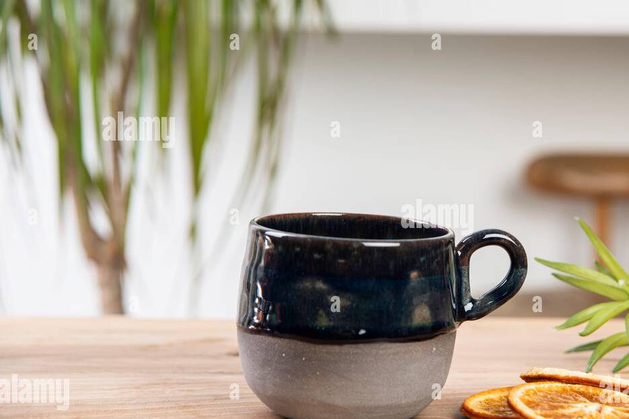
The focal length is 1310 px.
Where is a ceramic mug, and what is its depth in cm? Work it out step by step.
Location: (358, 313)
Edges: (239, 346), (525, 265)
Size in the image = sqrt((525 - 239)^2 + (346 - 265)^2) = 297 px
True size ≈ 11.9 cm
Depth = focal length * true size / size in the image = 1310 * 11.9 / 297 = 52.5 cm
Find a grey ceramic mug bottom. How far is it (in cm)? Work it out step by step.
Location: (346, 378)
Edges: (244, 374), (445, 380)
Size in the image = sqrt((445 - 244)^2 + (380 - 374)^2) = 201 px
True size ≈ 8.1 cm
Depth = focal length * true size / size in the image = 1310 * 8.1 / 201 = 52.8 cm
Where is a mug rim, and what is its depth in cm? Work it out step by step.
Location: (279, 232)
Edges: (249, 223), (454, 235)
Size in the image = sqrt((454 - 249)^2 + (235 - 223)^2) = 205 px
True size ≈ 8.6 cm
Depth = focal length * true size / size in the image = 1310 * 8.6 / 205 = 55.0 cm
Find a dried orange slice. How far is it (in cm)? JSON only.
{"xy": [593, 415], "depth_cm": 53.7}
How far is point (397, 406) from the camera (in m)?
0.532
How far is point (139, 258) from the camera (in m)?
1.544
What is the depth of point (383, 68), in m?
1.507
